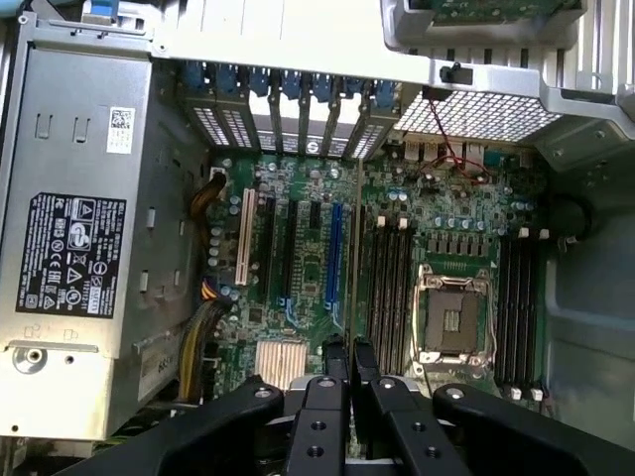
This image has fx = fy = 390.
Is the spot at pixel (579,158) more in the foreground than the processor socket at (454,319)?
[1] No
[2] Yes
[2] Yes
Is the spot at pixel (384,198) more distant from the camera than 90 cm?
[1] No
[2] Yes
[1] No
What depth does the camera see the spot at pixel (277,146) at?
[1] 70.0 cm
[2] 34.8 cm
[2] 34.8 cm
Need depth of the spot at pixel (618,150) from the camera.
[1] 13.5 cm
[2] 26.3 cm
[2] 26.3 cm
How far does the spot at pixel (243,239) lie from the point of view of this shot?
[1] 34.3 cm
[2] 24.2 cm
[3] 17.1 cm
[1] 34.3 cm
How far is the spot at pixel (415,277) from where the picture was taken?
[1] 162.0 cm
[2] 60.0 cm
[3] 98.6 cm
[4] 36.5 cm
[4] 36.5 cm
